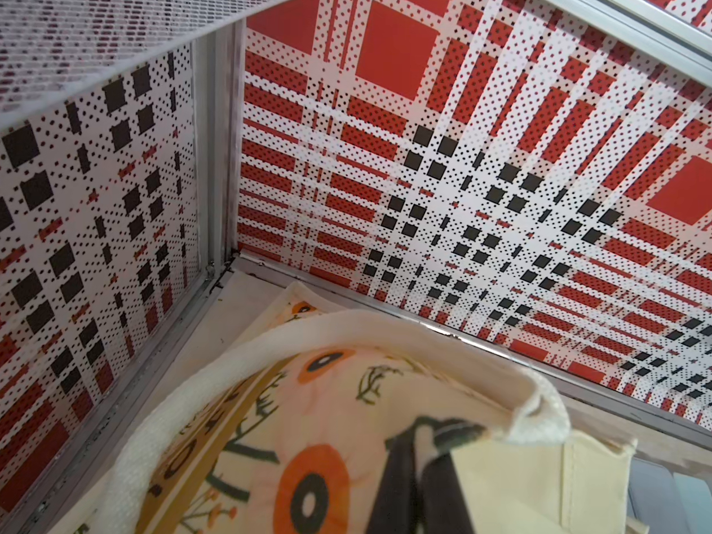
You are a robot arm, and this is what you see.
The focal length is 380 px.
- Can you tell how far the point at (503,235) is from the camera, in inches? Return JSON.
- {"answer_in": 19.3}
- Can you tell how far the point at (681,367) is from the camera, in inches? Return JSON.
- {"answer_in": 22.4}
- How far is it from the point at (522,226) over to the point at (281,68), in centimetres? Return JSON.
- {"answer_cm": 33.8}
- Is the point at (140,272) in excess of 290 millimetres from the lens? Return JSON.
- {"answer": true}
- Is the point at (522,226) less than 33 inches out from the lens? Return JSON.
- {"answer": true}
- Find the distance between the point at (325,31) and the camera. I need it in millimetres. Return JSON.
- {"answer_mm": 375}
